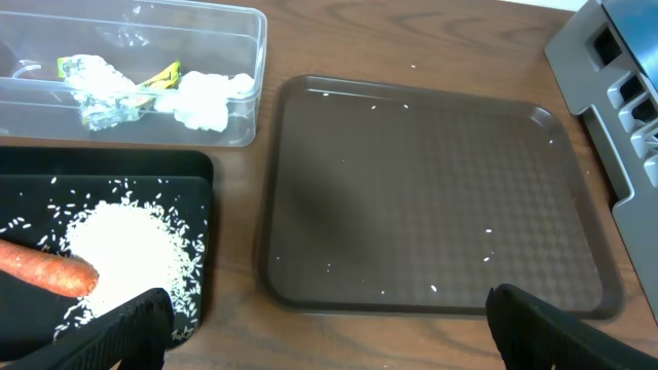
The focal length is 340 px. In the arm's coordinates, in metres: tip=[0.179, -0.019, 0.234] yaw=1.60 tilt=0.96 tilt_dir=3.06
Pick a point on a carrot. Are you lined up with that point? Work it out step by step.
Carrot: pixel (63, 275)
Going straight down, the gripper lands at: (286, 345)
Error right in the image ≈ -0.200 m
Error up in the image ≈ 0.050 m
Image right, in the arm's axes = (cos(yaw), sin(yaw)) = (cos(1.60), sin(1.60)) = (-0.029, 1.000)
Image up, in the arm's axes = (-sin(yaw), cos(yaw)) = (-1.000, -0.029)
Move = error right · image right + error up · image up = -0.200 · (-0.029, 1.000) + 0.050 · (-1.000, -0.029) = (-0.044, -0.201) m
Target = tip + move = (0.179, -0.019) + (-0.044, -0.201) = (0.135, -0.220) m
Distance to move = √((-0.044)² + (-0.201)²) = 0.206 m
Lined up (within 0.02 m)? 0.206 ≥ 0.02, so no
